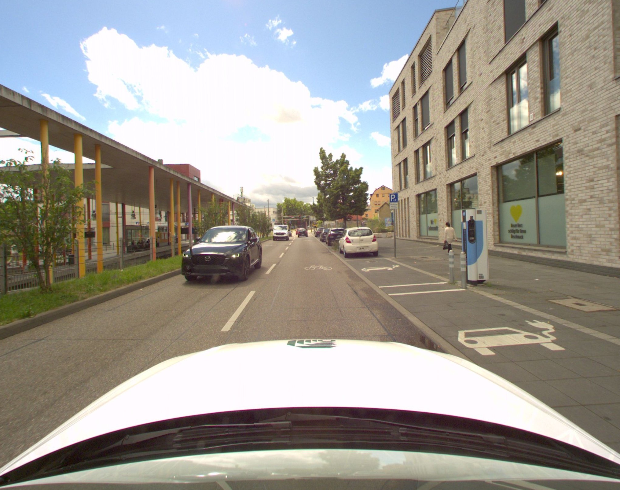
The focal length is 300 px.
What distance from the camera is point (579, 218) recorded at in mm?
8046

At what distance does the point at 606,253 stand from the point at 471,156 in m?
8.05

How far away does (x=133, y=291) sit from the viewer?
292 inches

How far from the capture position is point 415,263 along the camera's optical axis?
1141 cm

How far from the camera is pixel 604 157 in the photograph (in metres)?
7.15

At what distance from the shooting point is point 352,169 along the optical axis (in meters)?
20.4

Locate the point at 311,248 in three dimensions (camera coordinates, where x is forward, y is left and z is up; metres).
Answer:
(22.25, -0.09, -0.21)

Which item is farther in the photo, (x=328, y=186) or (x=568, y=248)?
(x=328, y=186)

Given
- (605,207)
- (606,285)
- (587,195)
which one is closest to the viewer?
(606,285)

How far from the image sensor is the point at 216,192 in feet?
98.6

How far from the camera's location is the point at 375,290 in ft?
24.3

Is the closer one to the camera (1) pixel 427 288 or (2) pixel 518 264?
(1) pixel 427 288

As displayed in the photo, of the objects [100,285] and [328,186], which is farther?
[328,186]

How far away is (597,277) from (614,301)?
8.52 ft

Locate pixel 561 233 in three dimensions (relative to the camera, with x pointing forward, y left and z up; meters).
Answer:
(9.10, -7.66, 0.36)

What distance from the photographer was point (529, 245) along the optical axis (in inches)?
419

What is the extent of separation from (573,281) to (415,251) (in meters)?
9.57

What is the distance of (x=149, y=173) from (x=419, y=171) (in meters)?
19.7

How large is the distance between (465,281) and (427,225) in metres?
15.3

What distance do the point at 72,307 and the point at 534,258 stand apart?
12.7 metres

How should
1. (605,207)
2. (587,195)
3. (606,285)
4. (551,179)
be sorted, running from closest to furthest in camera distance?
1. (606,285)
2. (605,207)
3. (587,195)
4. (551,179)

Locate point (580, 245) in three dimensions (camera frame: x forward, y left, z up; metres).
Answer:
(8.10, -7.30, 0.01)

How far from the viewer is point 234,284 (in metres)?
8.37
